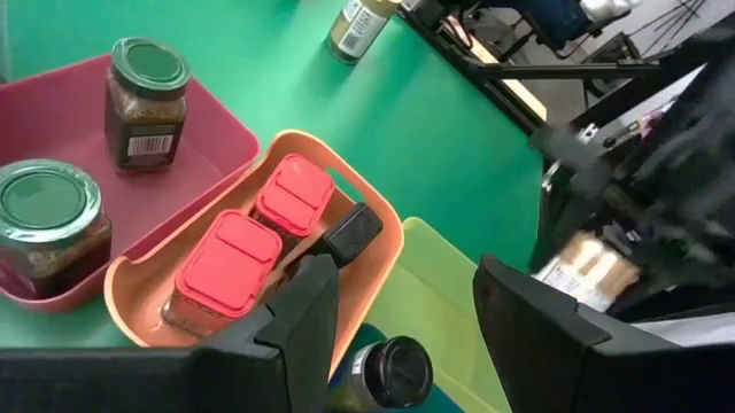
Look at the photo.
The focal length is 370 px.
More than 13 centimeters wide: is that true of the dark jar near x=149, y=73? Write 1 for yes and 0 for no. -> 0
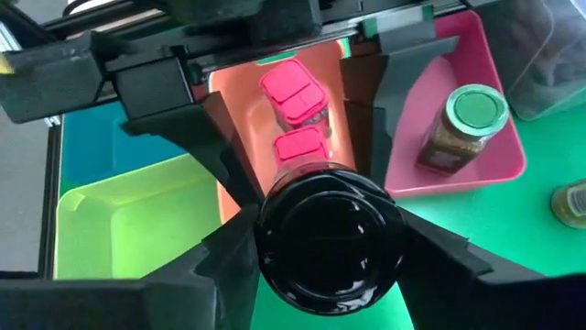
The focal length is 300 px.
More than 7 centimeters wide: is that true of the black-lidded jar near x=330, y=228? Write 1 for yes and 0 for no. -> 0
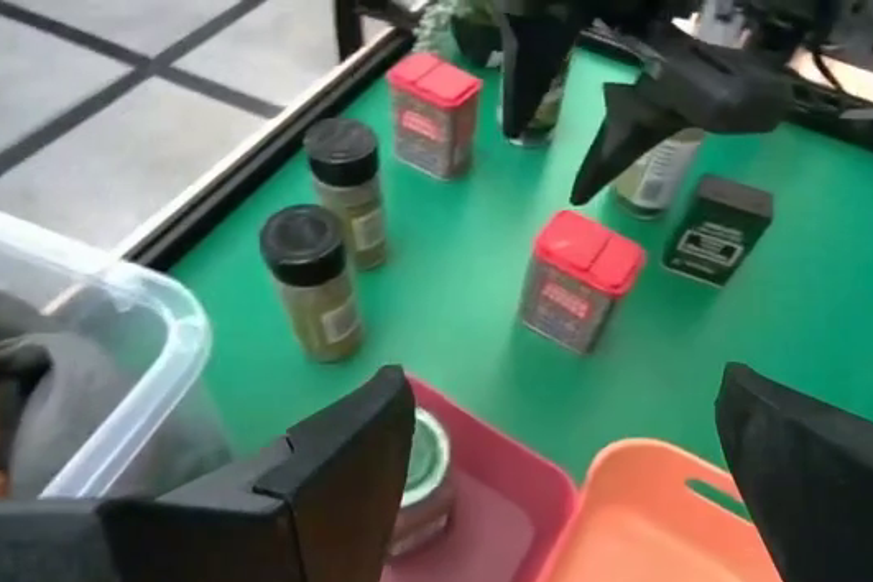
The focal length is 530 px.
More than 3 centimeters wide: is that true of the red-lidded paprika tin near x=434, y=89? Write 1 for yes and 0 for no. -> 1
